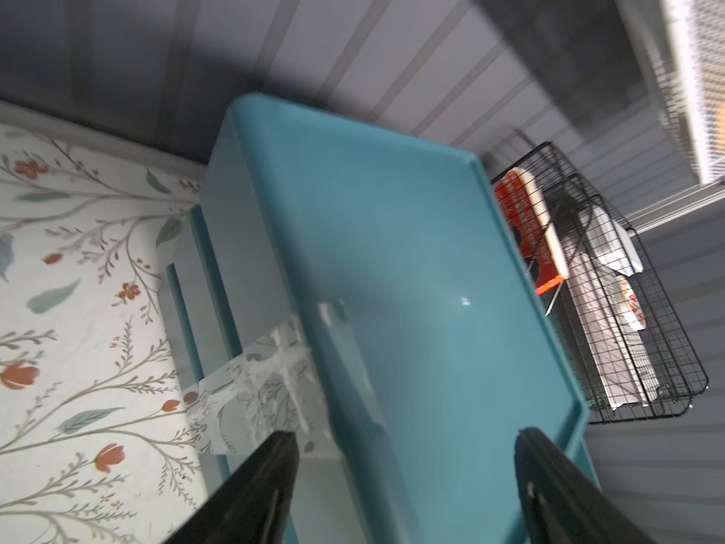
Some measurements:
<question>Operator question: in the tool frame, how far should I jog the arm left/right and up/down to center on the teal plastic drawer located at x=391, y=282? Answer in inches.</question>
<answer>left by 0.2 in, up by 0.9 in</answer>
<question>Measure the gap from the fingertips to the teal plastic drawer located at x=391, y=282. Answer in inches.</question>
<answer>2.4 in</answer>
